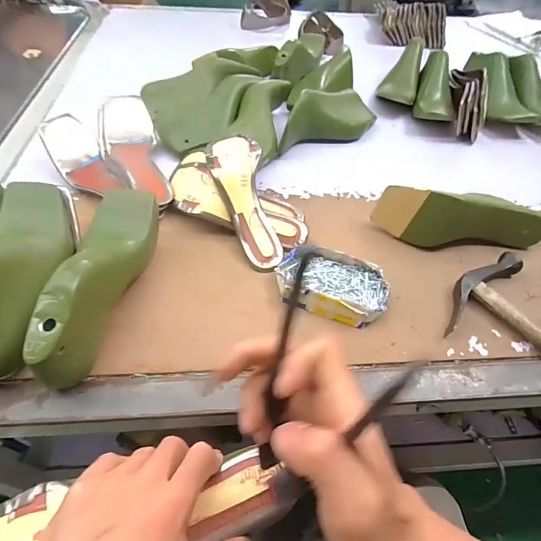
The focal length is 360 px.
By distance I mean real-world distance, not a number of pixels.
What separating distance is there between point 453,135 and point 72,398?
29.39 inches

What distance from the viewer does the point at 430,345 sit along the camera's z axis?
0.40 meters

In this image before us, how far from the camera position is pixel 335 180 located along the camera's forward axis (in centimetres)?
59.2

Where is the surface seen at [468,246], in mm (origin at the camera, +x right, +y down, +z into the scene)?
(277, -34, 504)

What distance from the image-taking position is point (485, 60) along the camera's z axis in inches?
28.83

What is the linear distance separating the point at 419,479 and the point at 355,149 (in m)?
0.65

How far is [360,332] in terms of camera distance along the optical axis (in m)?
0.41

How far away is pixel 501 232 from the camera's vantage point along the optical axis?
486mm

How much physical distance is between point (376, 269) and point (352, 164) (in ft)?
0.88

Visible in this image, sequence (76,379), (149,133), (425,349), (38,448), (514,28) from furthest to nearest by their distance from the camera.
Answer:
(514,28), (38,448), (149,133), (425,349), (76,379)

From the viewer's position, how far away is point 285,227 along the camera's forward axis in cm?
48.4

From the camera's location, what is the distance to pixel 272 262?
461 mm

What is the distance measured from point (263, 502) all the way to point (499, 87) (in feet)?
2.83

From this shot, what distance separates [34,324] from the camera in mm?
297

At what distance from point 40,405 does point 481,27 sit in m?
1.44

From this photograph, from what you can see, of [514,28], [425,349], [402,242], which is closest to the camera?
[425,349]

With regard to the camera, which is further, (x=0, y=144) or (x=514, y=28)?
(x=514, y=28)

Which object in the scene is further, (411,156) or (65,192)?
(411,156)

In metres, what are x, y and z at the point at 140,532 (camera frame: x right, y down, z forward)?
(-0.071, 0.142, 0.195)

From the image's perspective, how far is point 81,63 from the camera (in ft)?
2.59

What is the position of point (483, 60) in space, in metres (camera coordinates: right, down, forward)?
(0.436, -0.430, 0.738)

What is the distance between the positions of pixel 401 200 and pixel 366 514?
0.40 m

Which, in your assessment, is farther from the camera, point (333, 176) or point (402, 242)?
point (333, 176)
